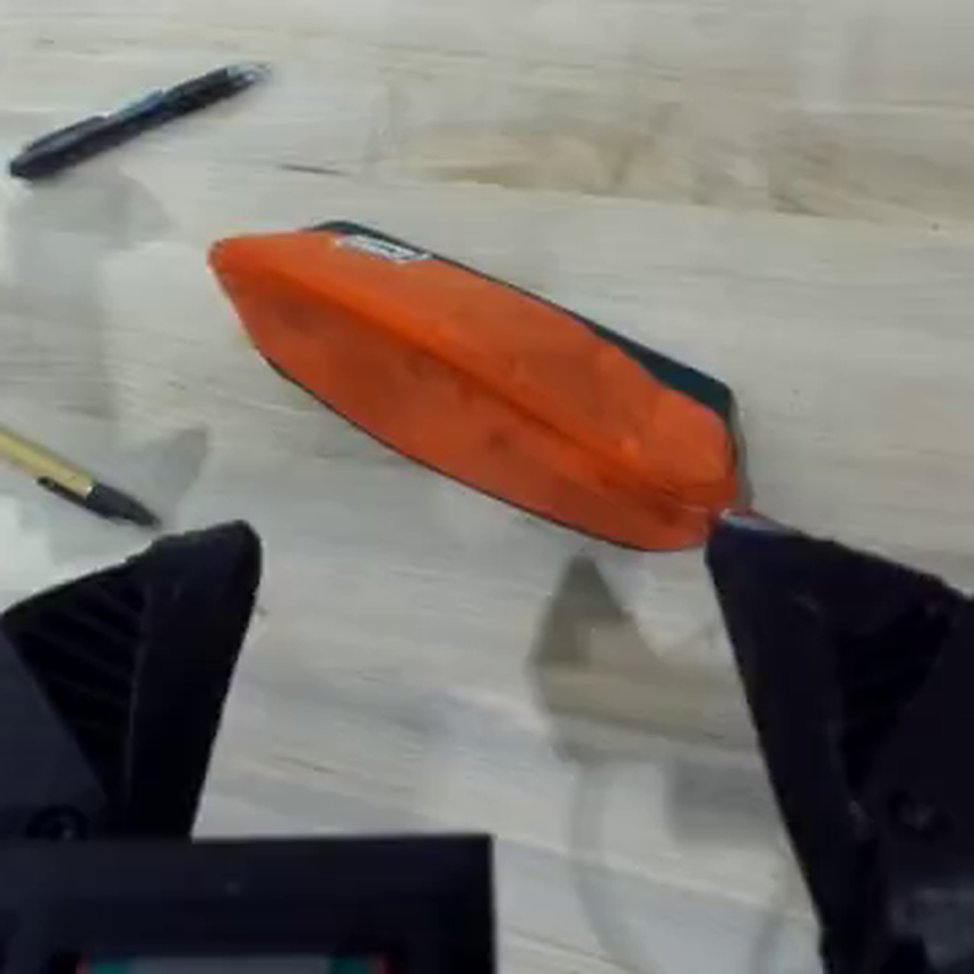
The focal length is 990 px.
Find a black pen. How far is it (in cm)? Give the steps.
Location: (96, 133)
Endpoints: (10, 172), (250, 65)
Apparent size = sqrt((250 - 10)^2 + (172 - 65)^2) = 263 px
True size ≈ 13.9 cm
Depth = focal length * true size / apparent size = 990 * 13.9 / 263 = 52.3 cm
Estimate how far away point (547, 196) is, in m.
0.447
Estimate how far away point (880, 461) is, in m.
0.400
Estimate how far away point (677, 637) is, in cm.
41.2
